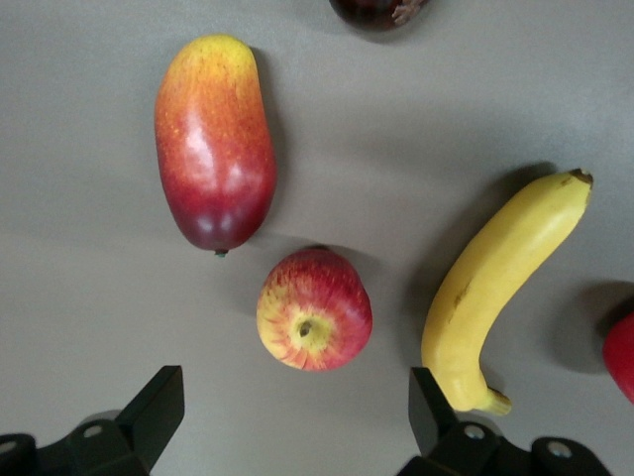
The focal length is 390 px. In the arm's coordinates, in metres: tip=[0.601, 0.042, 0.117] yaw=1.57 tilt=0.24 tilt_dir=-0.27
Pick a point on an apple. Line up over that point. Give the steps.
Apple: pixel (313, 302)
Going straight down, the gripper lands at: (309, 315)
Error right in the picture ≈ 0.003 m
Error up in the picture ≈ 0.009 m
Picture right, in the arm's axes = (cos(yaw), sin(yaw)) = (cos(1.57), sin(1.57)) = (0.001, 1.000)
Picture up, in the arm's axes = (-sin(yaw), cos(yaw)) = (-1.000, 0.001)
Move = error right · picture right + error up · picture up = 0.003 · (0.001, 1.000) + 0.009 · (-1.000, 0.001) = (-0.009, 0.003) m
Target = tip + move = (0.601, 0.042) + (-0.009, 0.003) = (0.592, 0.045) m
Length of the move = √((-0.009)² + 0.003²) = 0.009 m
Lined up before the move (within 0.02 m)? 0.009 < 0.02, so yes
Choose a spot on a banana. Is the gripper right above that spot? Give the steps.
Banana: pixel (536, 220)
Going straight down, the gripper lands at: (309, 315)
Error right in the picture ≈ 0.132 m
Error up in the picture ≈ 0.051 m
Picture right, in the arm's axes = (cos(yaw), sin(yaw)) = (cos(1.57), sin(1.57)) = (0.001, 1.000)
Picture up, in the arm's axes = (-sin(yaw), cos(yaw)) = (-1.000, 0.001)
Move = error right · picture right + error up · picture up = 0.132 · (0.001, 1.000) + 0.051 · (-1.000, 0.001) = (-0.051, 0.132) m
Target = tip + move = (0.601, 0.042) + (-0.051, 0.132) = (0.550, 0.174) m
Length of the move = √((-0.051)² + 0.132²) = 0.142 m
Lined up (within 0.02 m)? 0.142 ≥ 0.02, so no
